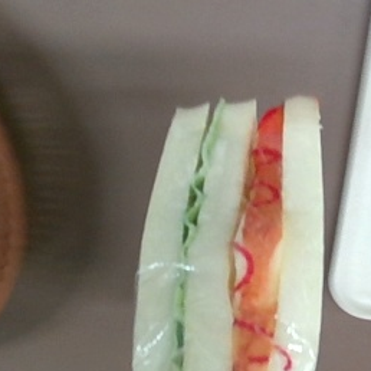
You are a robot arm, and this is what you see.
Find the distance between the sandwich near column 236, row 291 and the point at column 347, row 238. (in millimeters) Close to 280 millimeters.
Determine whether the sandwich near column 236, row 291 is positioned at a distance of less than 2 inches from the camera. No.
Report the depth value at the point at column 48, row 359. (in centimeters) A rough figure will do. It's about 48 centimeters away.
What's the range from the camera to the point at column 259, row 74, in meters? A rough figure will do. I'd estimate 0.38 meters.
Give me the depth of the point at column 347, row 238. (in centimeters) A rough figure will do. 40 centimeters.
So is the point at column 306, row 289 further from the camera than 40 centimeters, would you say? No.
